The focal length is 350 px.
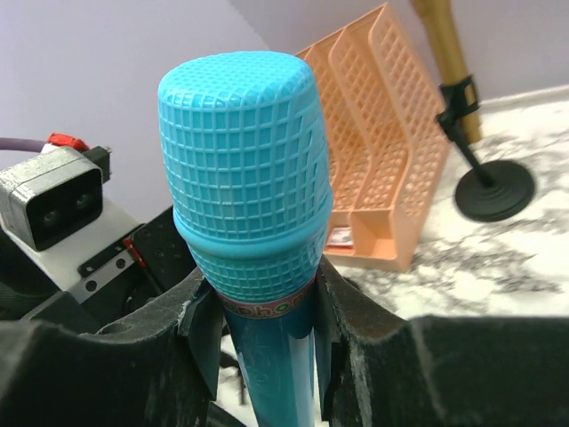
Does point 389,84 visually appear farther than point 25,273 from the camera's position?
Yes

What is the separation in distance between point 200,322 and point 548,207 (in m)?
0.531

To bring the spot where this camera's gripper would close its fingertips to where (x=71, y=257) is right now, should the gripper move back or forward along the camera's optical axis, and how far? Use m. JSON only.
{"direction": "forward", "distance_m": 0.042}

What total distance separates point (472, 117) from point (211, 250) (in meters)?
0.481

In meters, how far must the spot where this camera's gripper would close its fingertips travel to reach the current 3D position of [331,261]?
0.525

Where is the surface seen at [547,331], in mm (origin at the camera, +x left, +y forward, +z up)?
(-25, 33, -11)

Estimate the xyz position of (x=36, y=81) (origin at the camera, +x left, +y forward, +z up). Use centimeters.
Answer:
(42.6, 58.6, 22.9)

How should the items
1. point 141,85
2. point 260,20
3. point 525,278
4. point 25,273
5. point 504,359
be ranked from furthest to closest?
point 260,20, point 141,85, point 525,278, point 25,273, point 504,359

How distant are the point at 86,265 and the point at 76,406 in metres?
0.172

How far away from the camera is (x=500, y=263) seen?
1.518ft

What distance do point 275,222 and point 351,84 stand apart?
1.905 feet

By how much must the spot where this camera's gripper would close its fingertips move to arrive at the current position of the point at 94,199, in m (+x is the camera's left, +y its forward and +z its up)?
(0.100, 0.041, 0.028)

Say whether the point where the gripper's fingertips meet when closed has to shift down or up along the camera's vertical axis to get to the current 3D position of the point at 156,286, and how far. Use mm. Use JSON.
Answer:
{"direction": "down", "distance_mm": 24}

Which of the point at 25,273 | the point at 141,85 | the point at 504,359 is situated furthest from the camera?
the point at 141,85

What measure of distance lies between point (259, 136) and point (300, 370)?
0.101 m

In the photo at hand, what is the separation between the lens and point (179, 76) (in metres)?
0.077

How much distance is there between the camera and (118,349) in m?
0.048

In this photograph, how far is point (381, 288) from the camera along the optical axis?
56.7 cm

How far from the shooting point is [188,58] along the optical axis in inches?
28.90

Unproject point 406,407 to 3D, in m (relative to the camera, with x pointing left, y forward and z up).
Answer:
(-0.014, 0.040, -0.022)

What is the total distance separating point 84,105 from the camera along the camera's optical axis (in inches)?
24.75

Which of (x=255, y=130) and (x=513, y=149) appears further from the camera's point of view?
(x=513, y=149)

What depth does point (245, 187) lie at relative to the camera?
7.7 cm

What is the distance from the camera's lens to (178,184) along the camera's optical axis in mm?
83

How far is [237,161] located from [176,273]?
0.164 m

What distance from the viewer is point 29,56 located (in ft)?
1.899

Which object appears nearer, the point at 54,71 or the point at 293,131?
the point at 293,131
